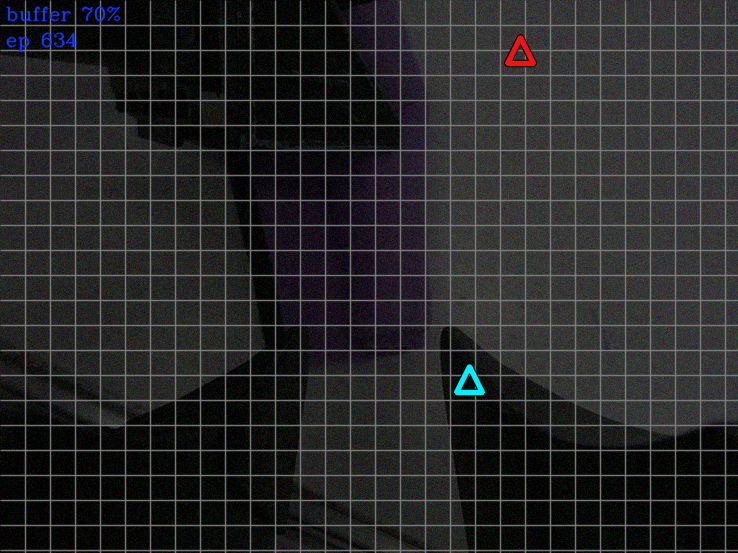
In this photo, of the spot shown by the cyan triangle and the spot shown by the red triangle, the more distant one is the spot shown by the red triangle.
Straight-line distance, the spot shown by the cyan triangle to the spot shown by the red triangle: 21 cm.
